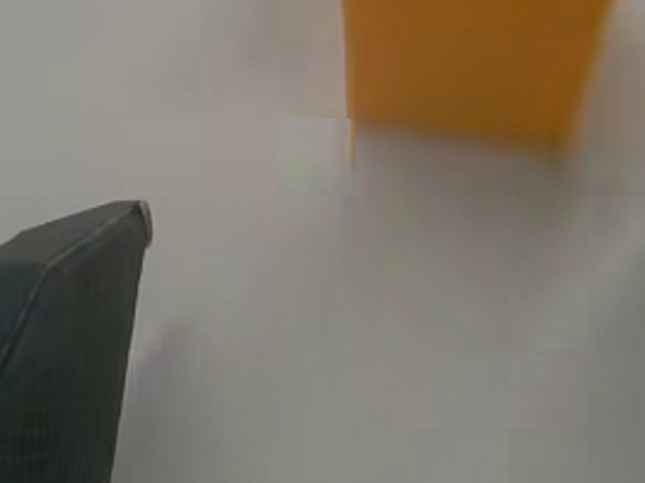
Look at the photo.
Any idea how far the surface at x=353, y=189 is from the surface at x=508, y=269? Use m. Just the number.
0.023

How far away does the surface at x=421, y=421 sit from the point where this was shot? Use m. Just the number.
0.110

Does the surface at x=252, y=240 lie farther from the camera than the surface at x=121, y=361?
Yes.

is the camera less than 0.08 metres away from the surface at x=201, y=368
No.

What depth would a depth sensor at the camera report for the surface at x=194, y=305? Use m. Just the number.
0.118

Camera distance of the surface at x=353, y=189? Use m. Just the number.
0.126

